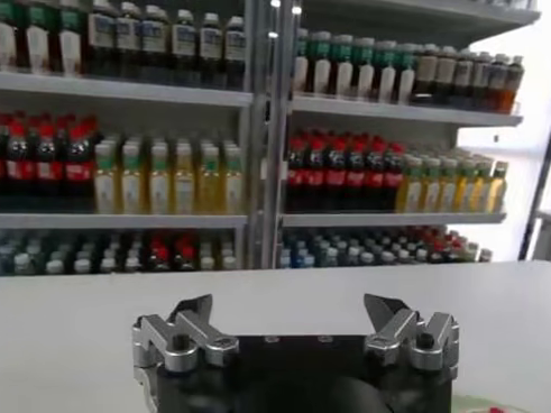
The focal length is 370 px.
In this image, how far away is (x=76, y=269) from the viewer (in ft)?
3.46

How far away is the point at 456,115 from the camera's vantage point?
1250mm

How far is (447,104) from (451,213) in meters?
0.38

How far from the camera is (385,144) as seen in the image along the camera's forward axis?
1.31 meters

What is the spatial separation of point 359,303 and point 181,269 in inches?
28.21

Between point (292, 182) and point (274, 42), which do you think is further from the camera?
point (292, 182)

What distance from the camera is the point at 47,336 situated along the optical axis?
0.40m

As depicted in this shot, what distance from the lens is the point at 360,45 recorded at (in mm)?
1162

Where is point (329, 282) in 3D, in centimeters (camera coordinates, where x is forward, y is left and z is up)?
(58.8, -8.5, -12.0)

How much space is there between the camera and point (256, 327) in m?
0.46

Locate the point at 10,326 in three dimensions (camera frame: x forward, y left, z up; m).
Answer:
(0.414, 0.305, -0.138)

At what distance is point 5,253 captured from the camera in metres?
1.04

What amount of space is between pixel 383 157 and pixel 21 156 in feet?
3.49

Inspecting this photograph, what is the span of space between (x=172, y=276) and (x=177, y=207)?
0.55m

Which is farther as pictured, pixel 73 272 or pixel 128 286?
pixel 73 272

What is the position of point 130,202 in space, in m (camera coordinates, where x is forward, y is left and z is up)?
(1.047, 0.413, 0.011)

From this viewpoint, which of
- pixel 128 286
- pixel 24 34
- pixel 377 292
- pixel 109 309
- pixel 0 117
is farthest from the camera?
pixel 0 117

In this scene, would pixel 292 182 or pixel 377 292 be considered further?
pixel 292 182

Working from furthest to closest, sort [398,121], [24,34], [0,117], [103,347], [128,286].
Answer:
[398,121] → [0,117] → [24,34] → [128,286] → [103,347]

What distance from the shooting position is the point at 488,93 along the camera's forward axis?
131.2 cm

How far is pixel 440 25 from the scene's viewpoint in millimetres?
1417

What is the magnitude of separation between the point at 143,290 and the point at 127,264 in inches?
24.76

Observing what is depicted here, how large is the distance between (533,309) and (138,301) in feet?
1.92
